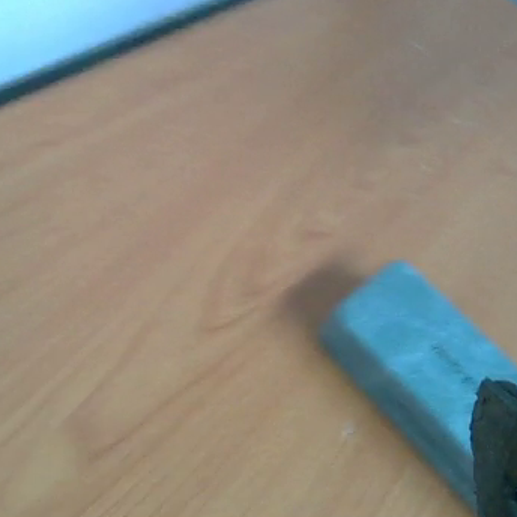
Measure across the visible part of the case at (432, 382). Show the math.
Actual span ≈ 6.9 cm
Edges: (391, 420), (484, 335)
Span in pixels = √((484 − 391)² + (420 − 335)²) = 126 px
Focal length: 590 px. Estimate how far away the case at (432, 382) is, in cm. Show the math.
Distance from the camera = focal length × actual span / span in pixels = 590 × 6.9 / 126 = 32.3 cm
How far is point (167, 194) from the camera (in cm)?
37.2
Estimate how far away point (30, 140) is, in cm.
37.3
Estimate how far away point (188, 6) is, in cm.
53.2
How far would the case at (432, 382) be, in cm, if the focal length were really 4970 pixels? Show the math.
Distance from the camera = focal length × actual span / span in pixels = 4970 × 6.9 / 126 = 272.2 cm
